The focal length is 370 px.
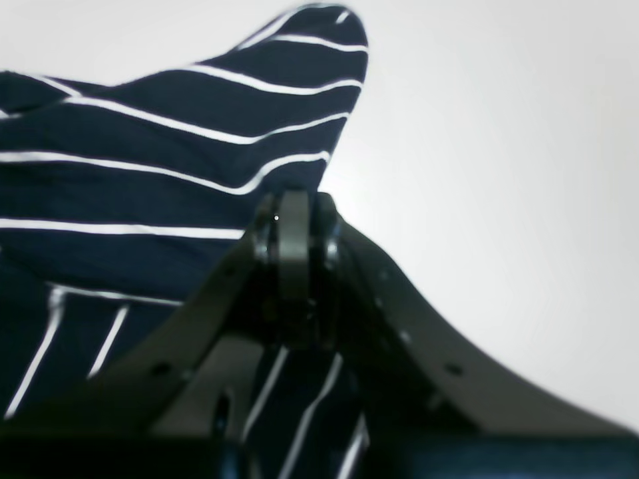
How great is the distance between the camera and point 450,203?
19.6 centimetres

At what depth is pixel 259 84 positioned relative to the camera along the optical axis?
0.17 meters

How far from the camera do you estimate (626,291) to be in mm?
206

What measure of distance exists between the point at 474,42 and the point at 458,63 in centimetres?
1.7

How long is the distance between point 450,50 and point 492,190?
8.1 cm

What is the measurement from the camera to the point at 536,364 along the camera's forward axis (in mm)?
198

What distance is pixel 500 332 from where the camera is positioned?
196mm

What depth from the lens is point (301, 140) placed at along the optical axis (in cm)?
17.5

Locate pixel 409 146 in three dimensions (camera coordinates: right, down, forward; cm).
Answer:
(4.8, -5.0, 19.5)

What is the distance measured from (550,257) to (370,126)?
0.408ft

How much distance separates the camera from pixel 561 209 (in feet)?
0.67

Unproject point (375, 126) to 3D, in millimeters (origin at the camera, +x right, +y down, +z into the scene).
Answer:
(30, -60, 193)

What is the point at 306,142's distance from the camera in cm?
17.5

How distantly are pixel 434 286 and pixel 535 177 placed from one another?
0.09 m

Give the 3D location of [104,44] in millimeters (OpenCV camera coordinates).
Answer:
(-104, -95, 179)

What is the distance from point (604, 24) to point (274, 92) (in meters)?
0.21

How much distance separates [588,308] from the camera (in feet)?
0.67

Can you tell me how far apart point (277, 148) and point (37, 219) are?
10.8 cm
